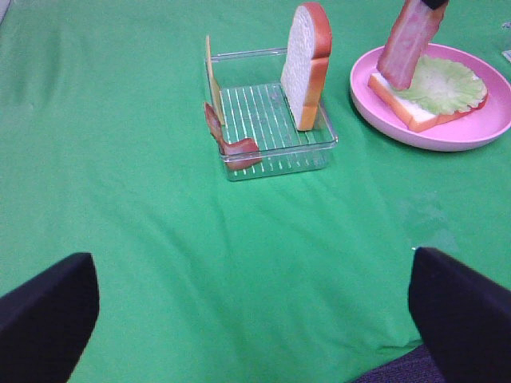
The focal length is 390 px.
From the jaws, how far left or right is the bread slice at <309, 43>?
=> 2.6 inches right.
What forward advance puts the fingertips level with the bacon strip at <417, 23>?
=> 14.5 inches.
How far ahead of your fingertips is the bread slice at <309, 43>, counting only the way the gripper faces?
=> 14.3 inches.
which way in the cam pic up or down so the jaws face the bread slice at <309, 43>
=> Up.
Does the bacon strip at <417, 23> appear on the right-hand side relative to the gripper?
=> Yep.
